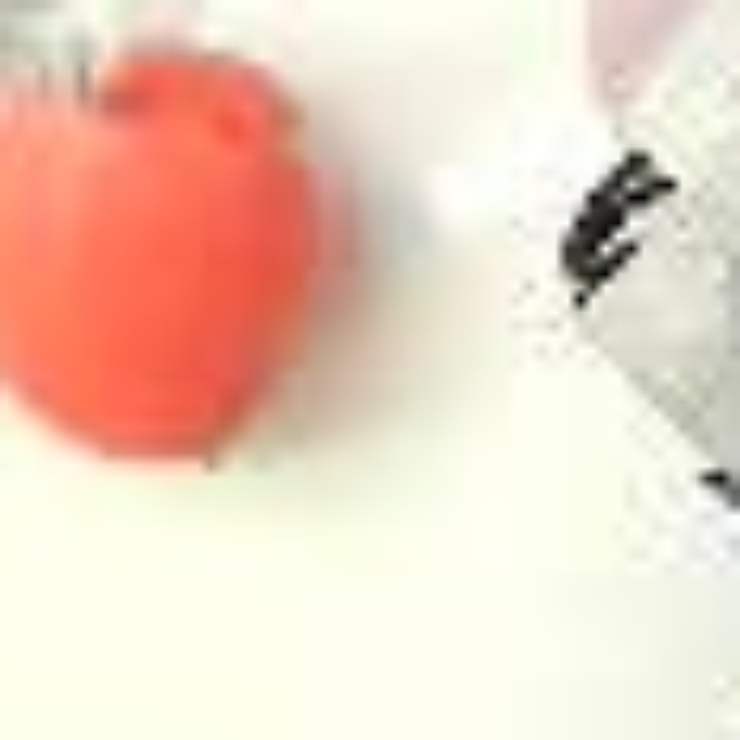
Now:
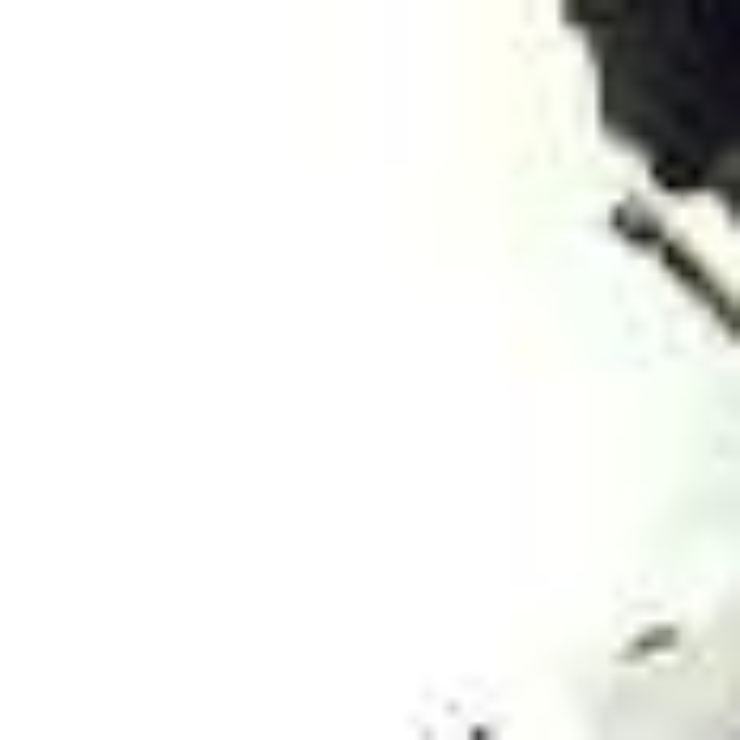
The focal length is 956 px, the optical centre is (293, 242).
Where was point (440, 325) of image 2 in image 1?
[84, 510]
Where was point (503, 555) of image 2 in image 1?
[112, 581]
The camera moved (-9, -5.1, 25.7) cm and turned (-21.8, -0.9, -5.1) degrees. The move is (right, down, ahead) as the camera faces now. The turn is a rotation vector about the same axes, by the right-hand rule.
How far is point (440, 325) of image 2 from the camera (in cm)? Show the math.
Same point in image 1: (84, 510)
Lens distortion: too large to triangulate
Depth ≈ 10.0 cm
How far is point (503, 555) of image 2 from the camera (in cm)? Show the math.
Same point in image 1: (112, 581)
Lens distortion: too large to triangulate
Depth ≈ 10.4 cm
